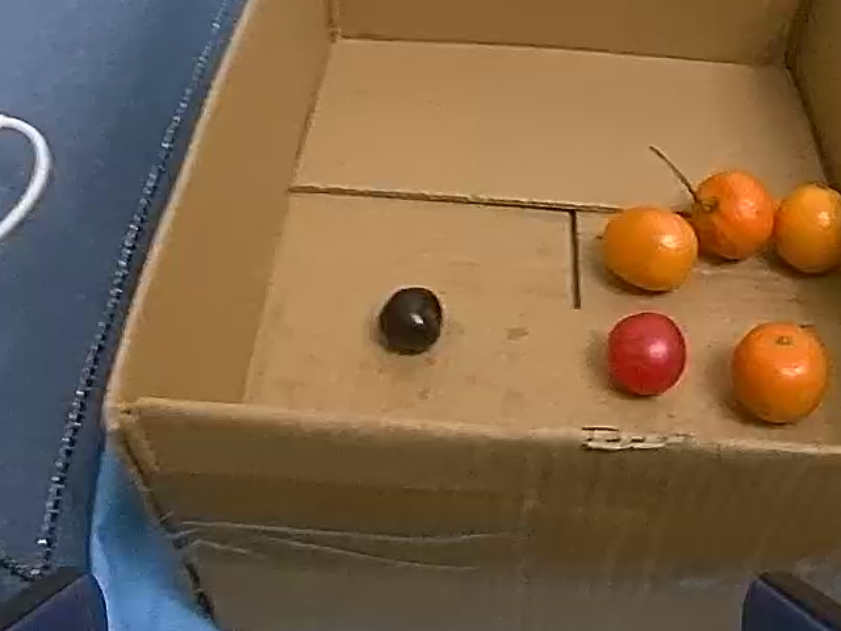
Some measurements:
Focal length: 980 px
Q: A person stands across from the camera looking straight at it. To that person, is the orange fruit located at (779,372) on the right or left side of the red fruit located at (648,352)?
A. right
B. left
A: B.
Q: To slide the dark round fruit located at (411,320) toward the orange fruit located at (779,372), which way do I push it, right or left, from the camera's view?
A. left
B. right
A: B.
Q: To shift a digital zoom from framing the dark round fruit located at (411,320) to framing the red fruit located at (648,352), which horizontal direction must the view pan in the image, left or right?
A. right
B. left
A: A.
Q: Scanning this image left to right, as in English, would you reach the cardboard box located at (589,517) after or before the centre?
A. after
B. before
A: A.
